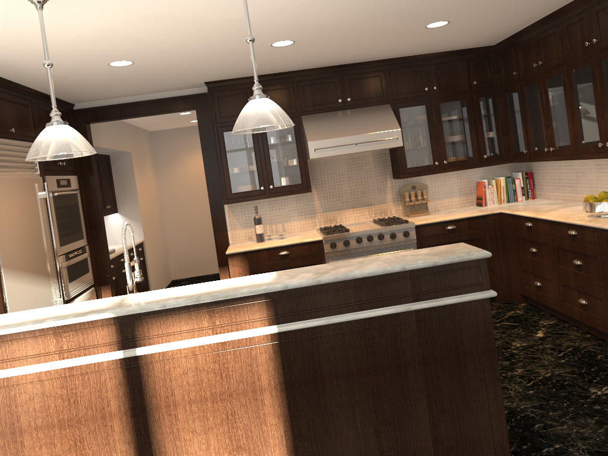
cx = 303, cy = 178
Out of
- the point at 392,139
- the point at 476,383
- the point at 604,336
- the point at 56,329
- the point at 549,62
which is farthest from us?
the point at 392,139

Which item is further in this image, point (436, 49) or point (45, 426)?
point (436, 49)

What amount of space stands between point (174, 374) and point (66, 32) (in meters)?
2.09

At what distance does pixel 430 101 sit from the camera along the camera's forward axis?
547 centimetres

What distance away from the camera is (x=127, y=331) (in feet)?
7.58

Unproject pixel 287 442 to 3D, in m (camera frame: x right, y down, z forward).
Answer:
(-0.08, 1.19, 2.37)

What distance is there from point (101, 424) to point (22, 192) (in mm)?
2386

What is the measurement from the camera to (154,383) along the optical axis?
232 cm

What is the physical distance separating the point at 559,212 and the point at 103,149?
5.11m

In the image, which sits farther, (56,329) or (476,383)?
(476,383)

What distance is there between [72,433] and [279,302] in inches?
41.8

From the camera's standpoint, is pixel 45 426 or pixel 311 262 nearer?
pixel 45 426

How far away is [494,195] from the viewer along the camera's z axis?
5.65 meters

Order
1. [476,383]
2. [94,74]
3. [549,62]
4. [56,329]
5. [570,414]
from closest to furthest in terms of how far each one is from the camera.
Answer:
[56,329] → [476,383] → [570,414] → [94,74] → [549,62]

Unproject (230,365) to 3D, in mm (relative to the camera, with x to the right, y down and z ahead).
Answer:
(-331, 837, 2347)

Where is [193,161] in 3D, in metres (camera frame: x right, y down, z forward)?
(-1.91, -0.30, 9.07)

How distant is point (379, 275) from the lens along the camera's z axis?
2.39 meters

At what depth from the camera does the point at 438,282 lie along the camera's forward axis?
7.93ft

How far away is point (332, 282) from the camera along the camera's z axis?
2370 mm

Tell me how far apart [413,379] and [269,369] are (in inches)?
26.1

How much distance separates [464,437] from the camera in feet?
7.98

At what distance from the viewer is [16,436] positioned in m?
2.28

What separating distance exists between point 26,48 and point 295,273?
7.52 ft
